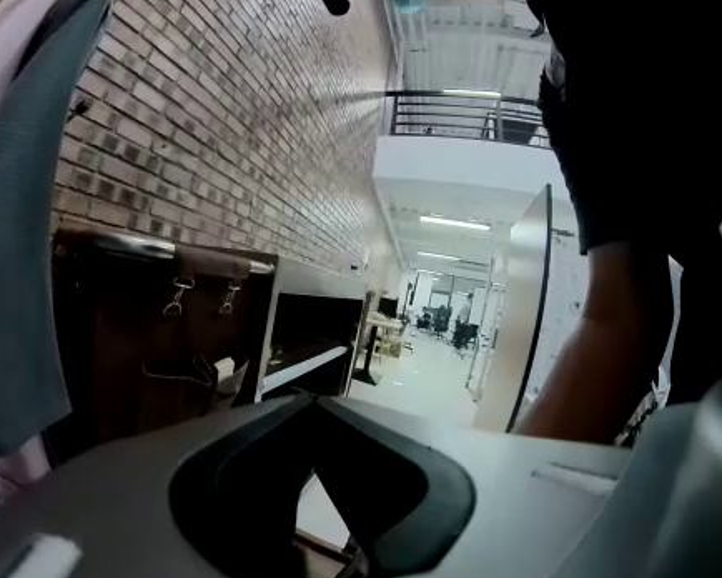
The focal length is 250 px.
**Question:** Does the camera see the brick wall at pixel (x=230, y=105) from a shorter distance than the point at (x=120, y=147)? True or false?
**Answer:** False.

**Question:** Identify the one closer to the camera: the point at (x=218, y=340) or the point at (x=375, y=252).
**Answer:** the point at (x=218, y=340)

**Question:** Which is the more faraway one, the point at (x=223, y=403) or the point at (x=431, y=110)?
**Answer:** The point at (x=431, y=110) is farther.

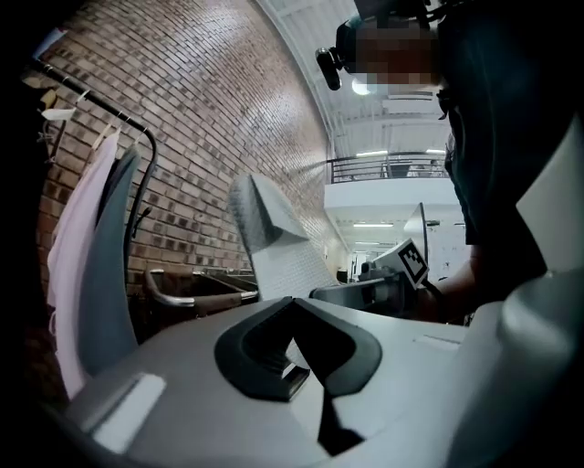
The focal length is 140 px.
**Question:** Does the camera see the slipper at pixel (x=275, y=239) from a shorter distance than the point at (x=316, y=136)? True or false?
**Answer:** True.

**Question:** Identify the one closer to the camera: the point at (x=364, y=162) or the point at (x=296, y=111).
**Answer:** the point at (x=296, y=111)

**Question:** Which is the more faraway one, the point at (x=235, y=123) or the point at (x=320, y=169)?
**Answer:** The point at (x=320, y=169) is farther.

